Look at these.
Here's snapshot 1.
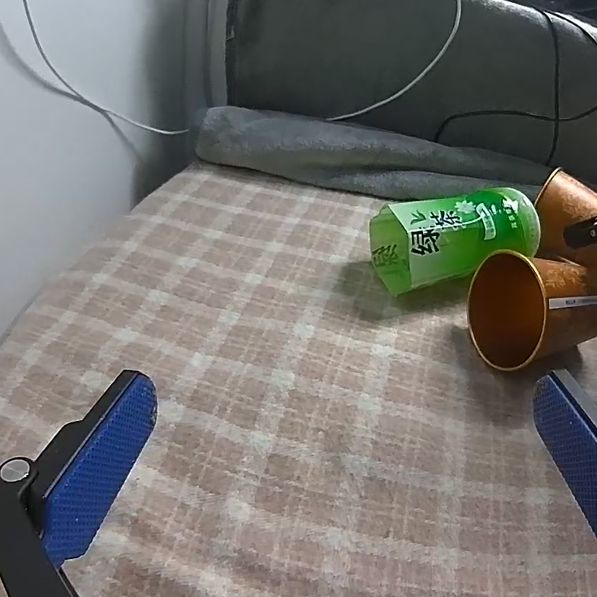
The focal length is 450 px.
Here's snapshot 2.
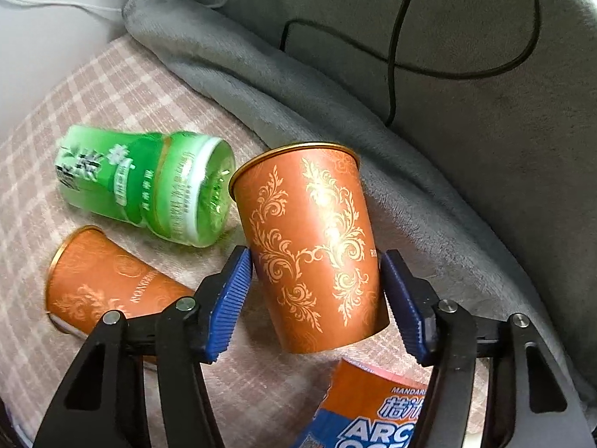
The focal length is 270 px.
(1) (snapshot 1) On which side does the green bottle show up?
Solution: Right.
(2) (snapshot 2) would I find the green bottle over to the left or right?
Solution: Left.
